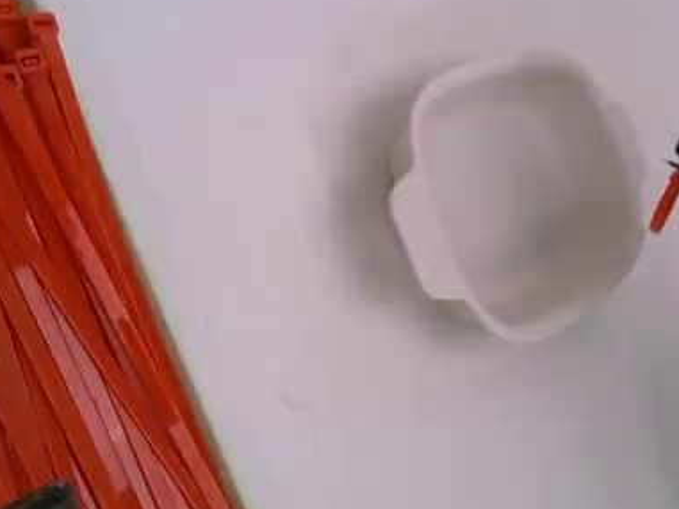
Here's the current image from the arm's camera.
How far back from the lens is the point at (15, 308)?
23.6 cm
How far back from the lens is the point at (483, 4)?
44.7 cm
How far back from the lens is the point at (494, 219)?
40.3 cm
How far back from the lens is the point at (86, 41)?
28.1 cm
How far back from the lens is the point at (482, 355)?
37.8 cm
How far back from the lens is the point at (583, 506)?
40.5 cm
